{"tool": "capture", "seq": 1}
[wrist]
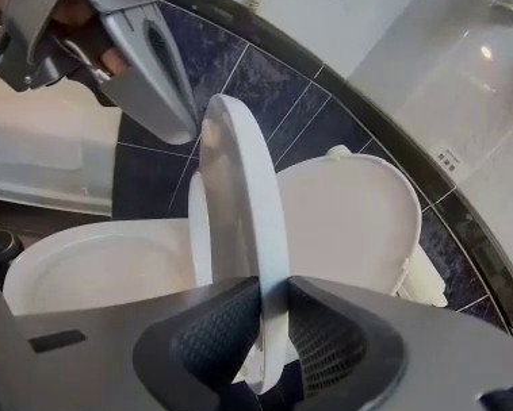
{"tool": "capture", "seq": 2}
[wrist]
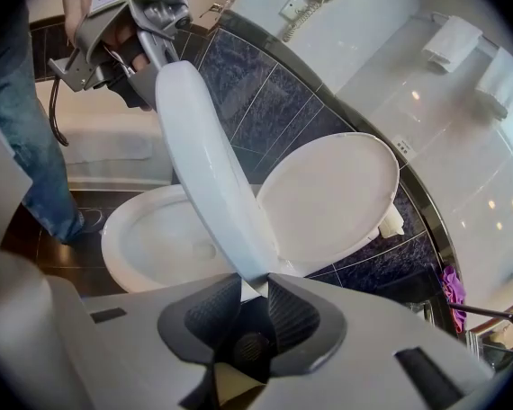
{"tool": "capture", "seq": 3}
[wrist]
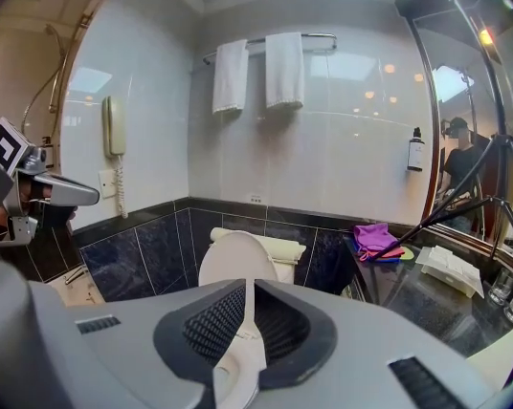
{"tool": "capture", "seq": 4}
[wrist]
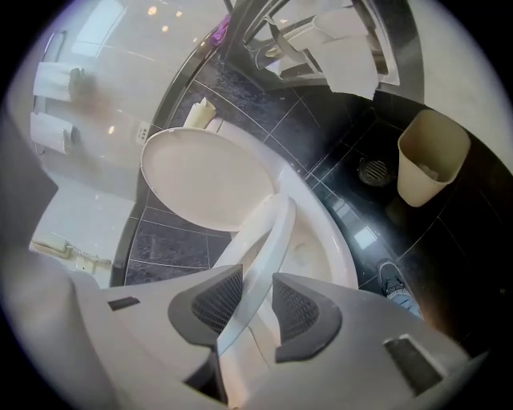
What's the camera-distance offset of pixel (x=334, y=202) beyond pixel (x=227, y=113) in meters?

How much farther pixel (x=334, y=202) is than pixel (x=227, y=113) from the camera: 0.210 m.

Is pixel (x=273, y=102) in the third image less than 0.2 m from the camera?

No.

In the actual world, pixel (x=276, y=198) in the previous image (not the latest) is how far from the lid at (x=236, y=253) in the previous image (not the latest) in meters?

The vector from pixel (x=276, y=198) in the previous image (not the latest) to the lid at (x=236, y=253) in the previous image (not the latest) has a length of 0.284 m.

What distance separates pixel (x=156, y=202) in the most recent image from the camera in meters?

The z-distance from the camera to pixel (x=156, y=202) in the most recent image is 0.592 m.

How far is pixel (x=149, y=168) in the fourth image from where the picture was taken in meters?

Pixel (x=149, y=168) in the fourth image is at a depth of 0.309 m.

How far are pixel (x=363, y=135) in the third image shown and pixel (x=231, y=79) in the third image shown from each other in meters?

Going straight from pixel (x=363, y=135) in the third image shown to pixel (x=231, y=79) in the third image shown covers 0.557 m.

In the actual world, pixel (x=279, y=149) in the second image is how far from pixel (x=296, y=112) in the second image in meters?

The actual distance between pixel (x=279, y=149) in the second image and pixel (x=296, y=112) in the second image is close to 0.238 m.

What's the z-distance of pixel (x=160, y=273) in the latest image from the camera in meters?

Pixel (x=160, y=273) in the latest image has a depth from the camera of 0.427 m.

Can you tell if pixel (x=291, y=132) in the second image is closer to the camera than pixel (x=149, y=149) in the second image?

No.

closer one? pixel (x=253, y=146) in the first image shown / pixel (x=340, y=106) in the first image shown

Of pixel (x=340, y=106) in the first image shown and pixel (x=253, y=146) in the first image shown, the one nearer the lens is pixel (x=253, y=146) in the first image shown.

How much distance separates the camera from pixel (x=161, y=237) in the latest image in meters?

Pixel (x=161, y=237) in the latest image is at a depth of 0.543 m.

